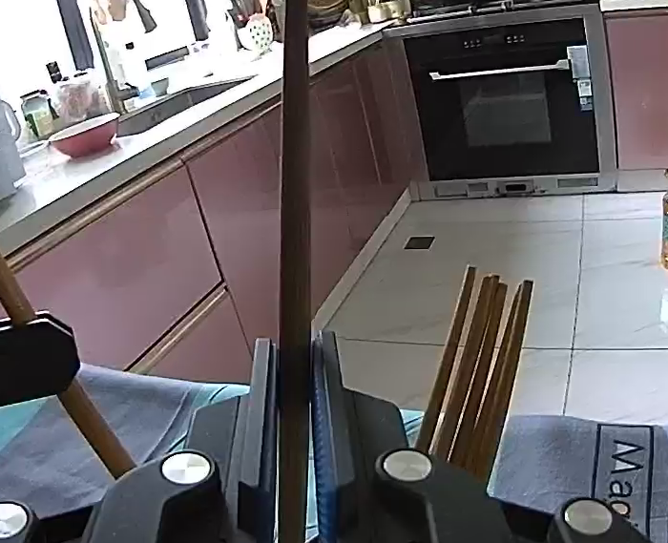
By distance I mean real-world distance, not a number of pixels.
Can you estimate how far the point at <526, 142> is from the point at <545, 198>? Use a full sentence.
distance from the point at <545, 198> to the point at <526, 142> is roughly 0.25 m
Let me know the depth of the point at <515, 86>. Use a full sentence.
The distance between the lens and the point at <515, 86> is 2.11 m.
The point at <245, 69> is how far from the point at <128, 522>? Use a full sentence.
The direct distance between the point at <128, 522> and the point at <245, 69> works out to 1.96 m.
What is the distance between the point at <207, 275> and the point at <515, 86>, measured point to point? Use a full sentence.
A straight line from the point at <207, 275> to the point at <515, 86> would be 1.47 m long.
